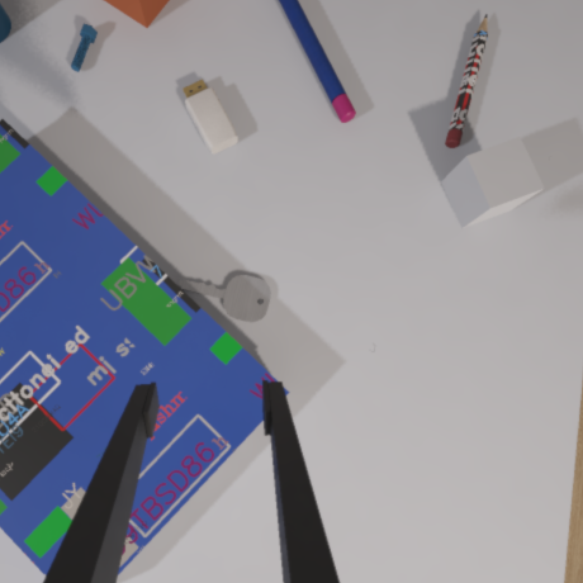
For the TCP to aim directly at the bolt, the required in-plane correction is 9cm left and 10cm up.
For the TCP to aim directly at the pencil at (468, 85), the required in-plane correction is 15cm right and 8cm up.
For the TCP to aim directly at the pen at (312, 47), the required in-plane correction is 6cm right and 10cm up.
For the TCP to aim directly at the plug, the required in-plane correction is 1cm left and 6cm up.
For the TCP to aim directly at the spot at pixel (496, 448), the required in-plane correction is 16cm right and 11cm down.
